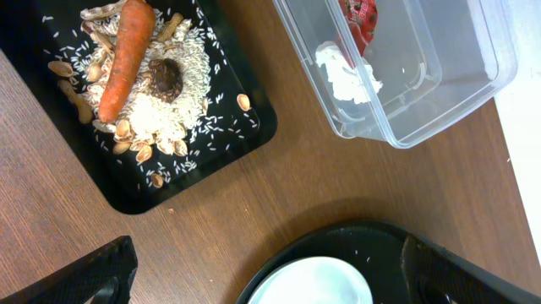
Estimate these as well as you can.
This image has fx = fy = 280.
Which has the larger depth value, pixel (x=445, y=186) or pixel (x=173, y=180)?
pixel (x=445, y=186)

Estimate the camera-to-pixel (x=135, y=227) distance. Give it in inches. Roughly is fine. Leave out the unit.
12

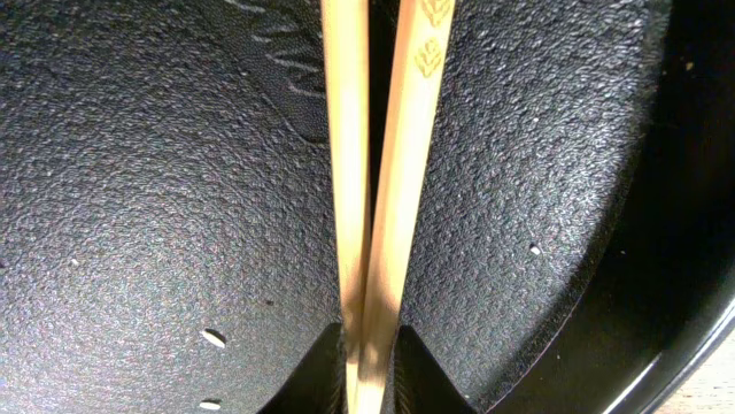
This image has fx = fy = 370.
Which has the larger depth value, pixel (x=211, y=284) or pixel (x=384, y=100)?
pixel (x=211, y=284)

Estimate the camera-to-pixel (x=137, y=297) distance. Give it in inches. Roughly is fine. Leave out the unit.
4

